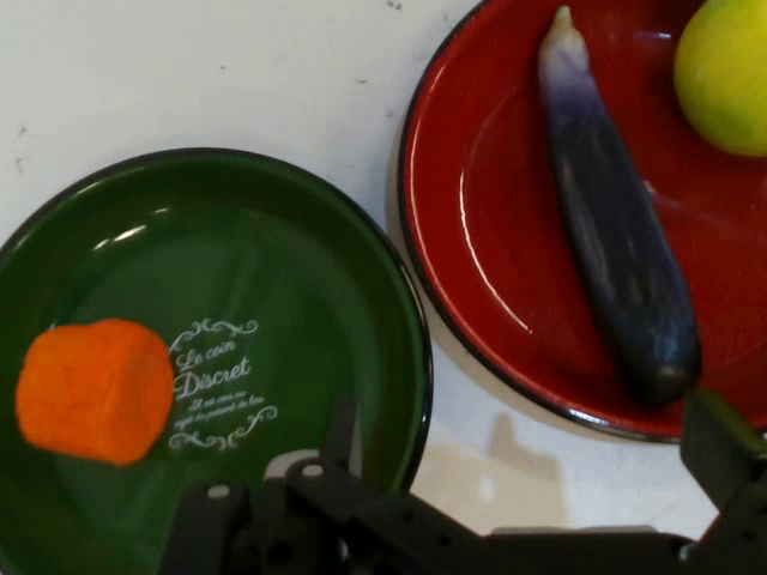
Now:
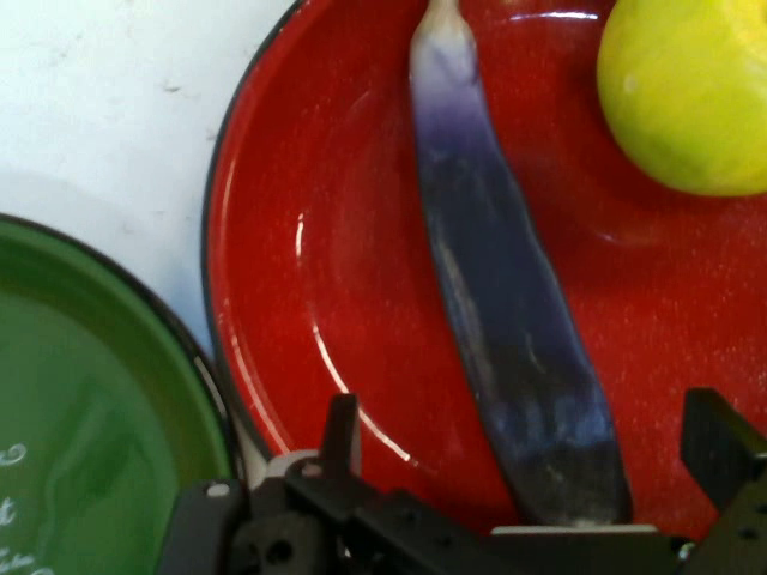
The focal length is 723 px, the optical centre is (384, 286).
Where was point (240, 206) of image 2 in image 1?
[423, 154]
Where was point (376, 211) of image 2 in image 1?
[510, 167]
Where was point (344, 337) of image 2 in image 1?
[487, 253]
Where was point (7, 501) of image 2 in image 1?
[245, 359]
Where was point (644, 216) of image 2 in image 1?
[705, 175]
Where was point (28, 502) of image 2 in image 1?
[260, 359]
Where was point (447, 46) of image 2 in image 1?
[569, 48]
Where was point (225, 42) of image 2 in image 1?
[401, 50]
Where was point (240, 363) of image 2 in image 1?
[426, 259]
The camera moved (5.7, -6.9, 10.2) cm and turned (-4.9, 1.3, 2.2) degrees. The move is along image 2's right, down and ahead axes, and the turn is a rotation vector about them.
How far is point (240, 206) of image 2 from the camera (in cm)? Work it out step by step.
Same point in image 1: (423, 154)
Lens distortion: small
Corrected for the turn = (423, 154) rotated by (4.9, -1.3, -2.2) degrees = (401, 88)
Shift in x = 401 - 240 = 161 px
Pixels from centre = 401 - 384 = 17 px
Depth = (focal length × move right - pixels from centre × move ahead) / shift = (723 × 5.7 - 17 × 10.2) / 161 = (4121.1 - 173.4) / 161 = 3947.7 / 161 = 24.5 cm
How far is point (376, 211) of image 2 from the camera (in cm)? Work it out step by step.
Same point in image 1: (510, 167)
Lens distortion: small
Corrected for the turn = (510, 167) rotated by (4.9, -1.3, -2.2) degrees = (489, 98)
Shift in x = 489 - 376 = 113 px
Pixels from centre = 489 - 384 = 105 px
Depth = (focal length × move right - pixels from centre × move ahead) / shift = (723 × 5.7 - 105 × 10.2) / 113 = (4121.1 - 1071) / 113 = 3050.1 / 113 = 27.0 cm
